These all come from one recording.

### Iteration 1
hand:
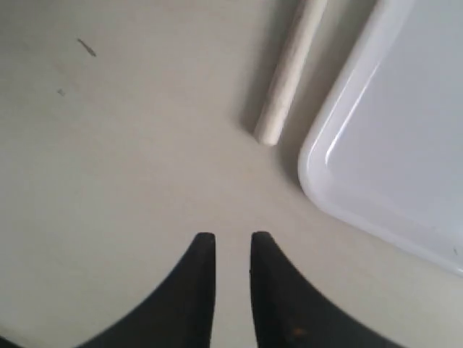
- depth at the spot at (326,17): 20.0 cm

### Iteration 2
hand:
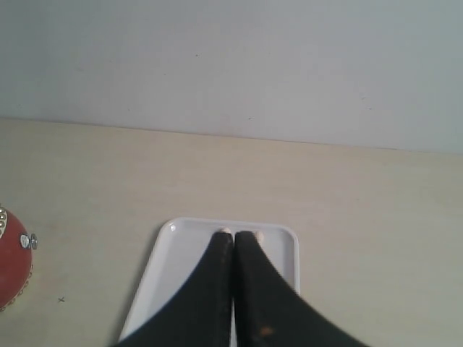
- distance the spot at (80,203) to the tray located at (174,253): 19.4 cm
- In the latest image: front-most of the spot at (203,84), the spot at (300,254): the spot at (300,254)
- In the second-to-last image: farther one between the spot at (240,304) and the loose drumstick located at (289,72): the spot at (240,304)
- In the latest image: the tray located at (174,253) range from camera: 48.3 cm
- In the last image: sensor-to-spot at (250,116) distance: 66.3 cm
